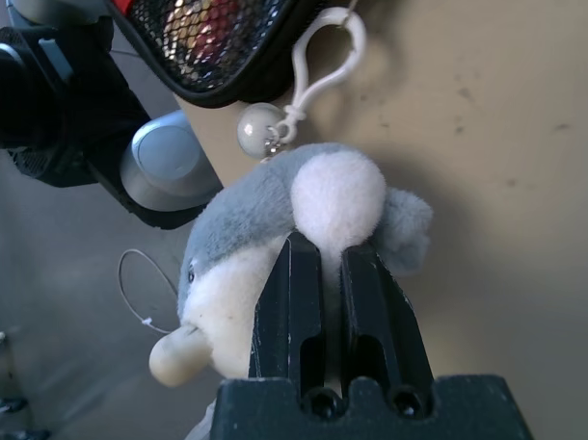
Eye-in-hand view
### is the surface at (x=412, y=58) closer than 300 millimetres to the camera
Yes

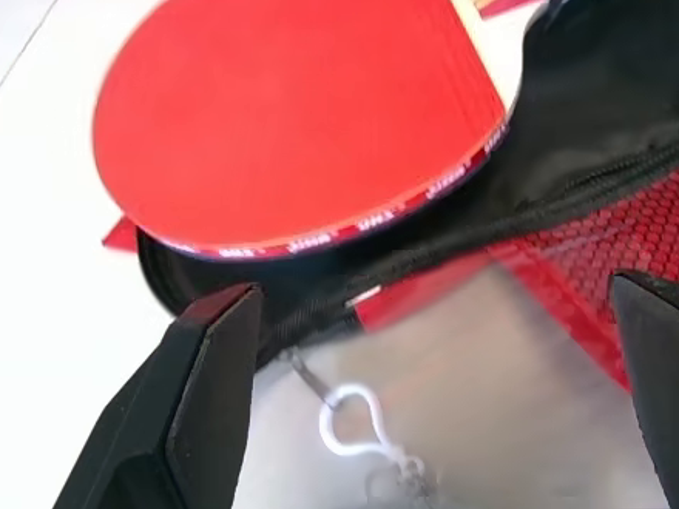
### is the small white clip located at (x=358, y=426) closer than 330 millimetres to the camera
Yes

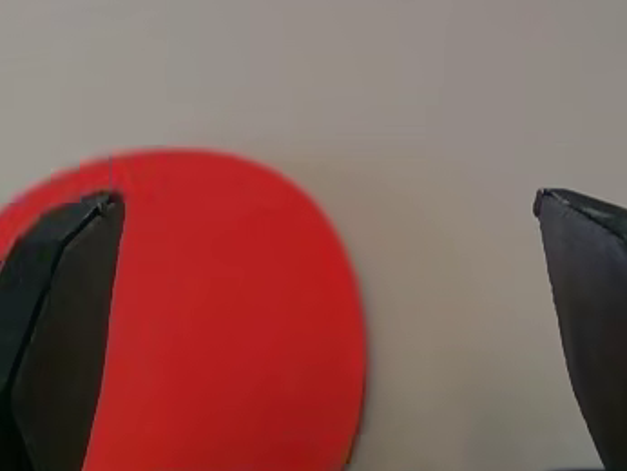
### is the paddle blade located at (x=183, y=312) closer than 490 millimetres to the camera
Yes

